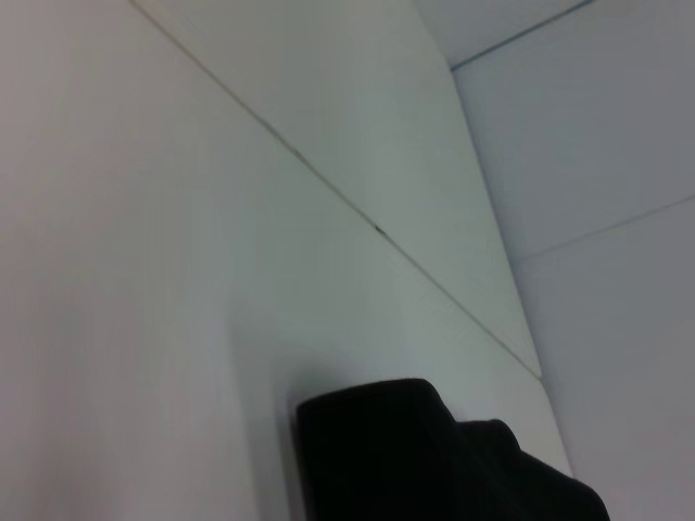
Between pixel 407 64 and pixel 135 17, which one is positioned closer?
pixel 135 17

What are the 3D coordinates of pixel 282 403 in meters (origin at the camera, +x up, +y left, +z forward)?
(-0.057, 0.024, 0.275)

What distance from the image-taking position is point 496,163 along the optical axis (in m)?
0.963

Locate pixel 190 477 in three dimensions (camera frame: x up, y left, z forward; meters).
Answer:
(-0.067, 0.047, 0.211)

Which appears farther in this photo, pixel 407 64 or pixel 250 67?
pixel 407 64

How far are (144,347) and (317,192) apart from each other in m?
0.208

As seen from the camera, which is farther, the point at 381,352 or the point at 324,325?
the point at 381,352

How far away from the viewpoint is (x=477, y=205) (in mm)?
852

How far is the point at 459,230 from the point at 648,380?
286 millimetres

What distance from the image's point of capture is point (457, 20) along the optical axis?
1011 millimetres

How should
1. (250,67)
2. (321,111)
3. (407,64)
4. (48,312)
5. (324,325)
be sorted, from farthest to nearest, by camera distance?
1. (407,64)
2. (321,111)
3. (250,67)
4. (324,325)
5. (48,312)

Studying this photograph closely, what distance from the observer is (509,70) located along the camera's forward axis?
3.294 feet

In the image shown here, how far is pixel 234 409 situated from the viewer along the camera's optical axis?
0.244 metres

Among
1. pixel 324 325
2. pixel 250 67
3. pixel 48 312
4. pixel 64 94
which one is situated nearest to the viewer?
pixel 48 312

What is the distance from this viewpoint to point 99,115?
24.1cm

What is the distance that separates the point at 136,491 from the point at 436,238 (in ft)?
1.490

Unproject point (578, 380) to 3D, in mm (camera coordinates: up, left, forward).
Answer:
(-139, -286, 802)

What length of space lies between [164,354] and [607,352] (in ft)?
2.267

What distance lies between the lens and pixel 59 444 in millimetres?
174

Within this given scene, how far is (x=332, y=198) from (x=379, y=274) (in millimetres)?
63

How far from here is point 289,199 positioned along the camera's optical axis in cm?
36.4

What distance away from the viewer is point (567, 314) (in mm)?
836

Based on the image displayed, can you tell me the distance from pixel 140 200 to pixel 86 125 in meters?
0.031
